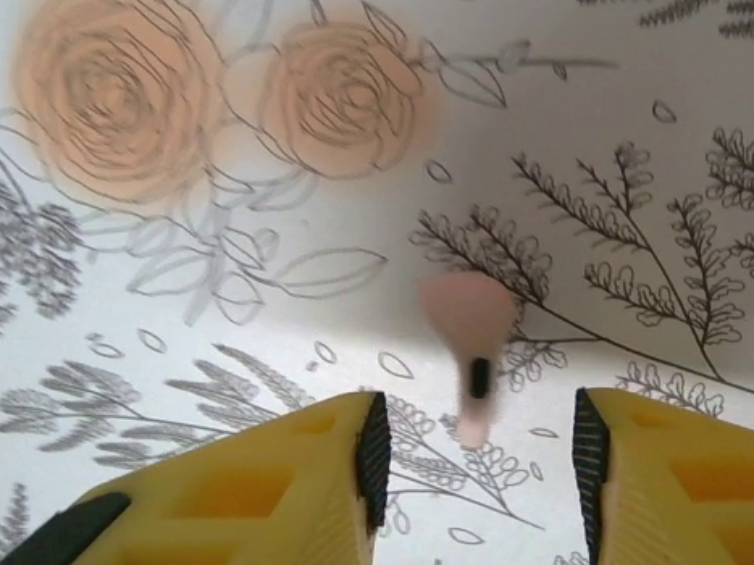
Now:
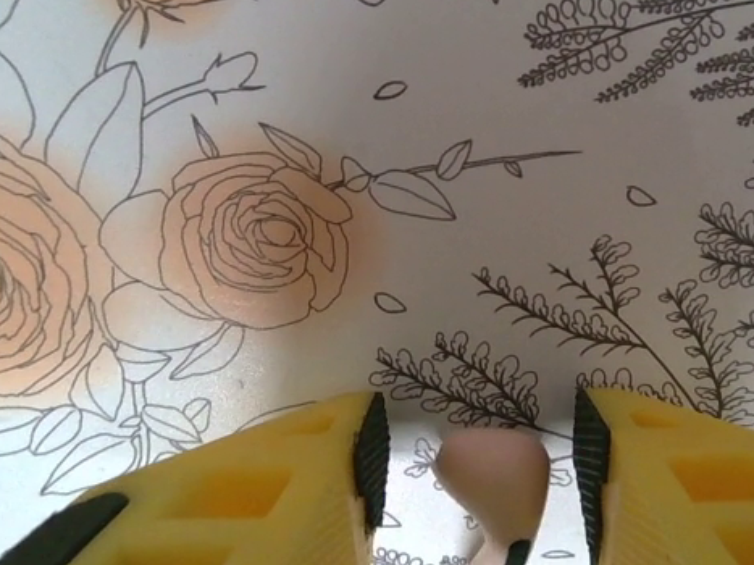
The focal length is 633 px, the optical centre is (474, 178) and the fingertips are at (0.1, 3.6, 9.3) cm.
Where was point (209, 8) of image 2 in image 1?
out of view
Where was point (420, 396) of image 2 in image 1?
[450, 260]
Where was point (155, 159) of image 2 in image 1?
[277, 20]
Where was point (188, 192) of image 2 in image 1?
[296, 52]
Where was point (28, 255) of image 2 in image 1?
[163, 85]
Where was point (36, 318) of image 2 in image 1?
[158, 139]
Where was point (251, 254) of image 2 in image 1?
[334, 111]
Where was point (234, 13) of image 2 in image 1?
out of view
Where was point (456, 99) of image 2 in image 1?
[522, 5]
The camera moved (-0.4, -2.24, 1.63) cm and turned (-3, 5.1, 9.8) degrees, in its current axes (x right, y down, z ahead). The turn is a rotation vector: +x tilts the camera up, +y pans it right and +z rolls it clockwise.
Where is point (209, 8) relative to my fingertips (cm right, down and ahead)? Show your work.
Match in image 1: out of view, so can't triangulate
Estimated depth ~ 7.9 cm
Right of the camera = (x - centre x) * depth / focal length = (209 - 474) * 7.9 / 633 = -3.3 cm
Down from the camera = (y - centre y) * depth / focal length = (8 - 178) * 7.9 / 633 = -2.1 cm
Offset = (right, down, depth) - fingertips = (-3.3, -2.1, 7.9) - (0.1, 3.6, 9.3) = (-3.4, -5.7, -1.4) cm
Between the fingers? no
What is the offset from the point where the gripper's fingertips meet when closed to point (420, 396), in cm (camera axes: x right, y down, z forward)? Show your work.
Match in image 1: (450, 260)
Lens distortion: small
With the camera's turn undone = (450, 260) rotated by (3, -5.1, -9.8) degrees = (405, 235)
Shift in y = 235 - 396 = -161 px
Pixels from centre = 235 - 178 = 57 px
Depth = (focal length * move down - pixels from centre * move ahead) / shift = (633 * (-2.24) - 57 * 1.63) / (-161) = (-1417.92 - 92.91) / (-161) = -1510.83 / (-161) = 9.4 cm
Right of the camera = (x - centre x) * depth / focal length = (420 - 474) * 9.4 / 633 = -0.8 cm
Down from the camera = (y - centre y) * depth / focal length = (396 - 178) * 9.4 / 633 = 3.2 cm
Offset = (right, down, depth) - fingertips = (-0.8, 3.2, 9.4) - (0.1, 3.6, 9.3) = (-0.9, -0.4, 0.1) cm
Between the fingers? yes
